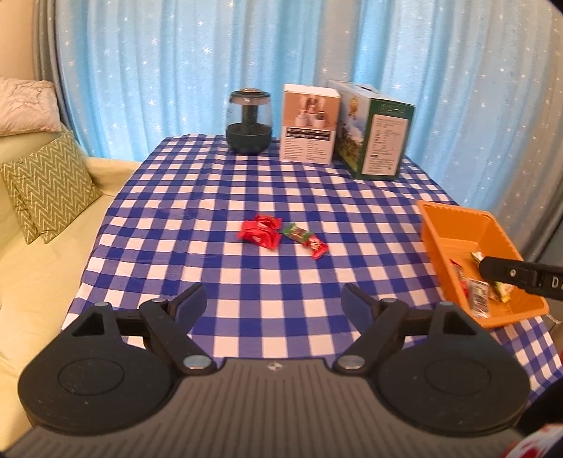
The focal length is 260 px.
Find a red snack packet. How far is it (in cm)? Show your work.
Pixel: (274, 223)
Opposite edges: (254, 218), (281, 225)
Size in pixels = sqrt((281 - 254)**2 + (225 - 218)**2) = 28 px
Actual size ~ 4.7 cm
Depth = focal length * actual size / size in pixels = 260 * 4.7 / 28 = 43.6 cm
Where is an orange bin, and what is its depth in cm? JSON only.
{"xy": [454, 231], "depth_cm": 44.4}
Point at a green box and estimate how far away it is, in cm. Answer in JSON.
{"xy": [374, 123], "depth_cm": 51.9}
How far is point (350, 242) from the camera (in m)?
0.44
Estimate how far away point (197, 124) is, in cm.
97.4
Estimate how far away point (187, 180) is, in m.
0.55
